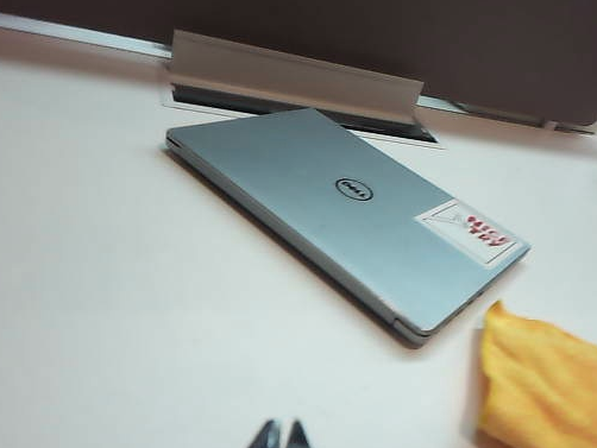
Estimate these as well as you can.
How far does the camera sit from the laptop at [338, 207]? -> about 514 mm
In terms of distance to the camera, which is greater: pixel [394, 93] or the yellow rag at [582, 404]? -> pixel [394, 93]
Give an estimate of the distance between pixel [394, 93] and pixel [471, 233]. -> about 356 mm
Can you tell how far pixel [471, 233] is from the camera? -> about 544 mm
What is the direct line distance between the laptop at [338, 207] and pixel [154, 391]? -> about 254 mm
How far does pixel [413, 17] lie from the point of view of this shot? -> about 789 mm
